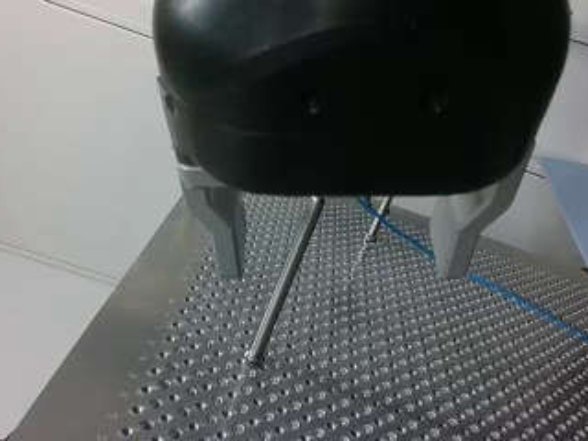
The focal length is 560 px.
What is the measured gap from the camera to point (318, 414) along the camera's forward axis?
435 mm

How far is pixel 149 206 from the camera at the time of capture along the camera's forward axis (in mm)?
1447

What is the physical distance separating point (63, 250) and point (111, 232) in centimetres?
15.2

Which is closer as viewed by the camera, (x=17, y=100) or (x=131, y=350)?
(x=131, y=350)

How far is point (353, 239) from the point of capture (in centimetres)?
73.9

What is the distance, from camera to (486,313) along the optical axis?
677 millimetres

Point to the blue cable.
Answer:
(511, 293)

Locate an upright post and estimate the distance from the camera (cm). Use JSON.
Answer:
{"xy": [283, 280], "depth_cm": 42.7}

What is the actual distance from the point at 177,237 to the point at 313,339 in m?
0.187

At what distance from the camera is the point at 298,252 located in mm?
417

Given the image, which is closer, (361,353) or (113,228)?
(361,353)

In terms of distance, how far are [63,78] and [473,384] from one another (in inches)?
46.12

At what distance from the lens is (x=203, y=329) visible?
47.5 cm

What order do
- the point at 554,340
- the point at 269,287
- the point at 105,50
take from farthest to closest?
the point at 105,50 > the point at 554,340 > the point at 269,287

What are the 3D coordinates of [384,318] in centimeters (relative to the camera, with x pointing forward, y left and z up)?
(58.9, -9.7, -10.5)

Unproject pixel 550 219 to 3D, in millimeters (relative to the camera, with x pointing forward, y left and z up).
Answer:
(1356, -623, 2)

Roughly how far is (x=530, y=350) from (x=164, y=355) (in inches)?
16.62

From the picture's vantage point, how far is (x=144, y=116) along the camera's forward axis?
4.422ft

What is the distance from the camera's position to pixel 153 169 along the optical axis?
1404 millimetres
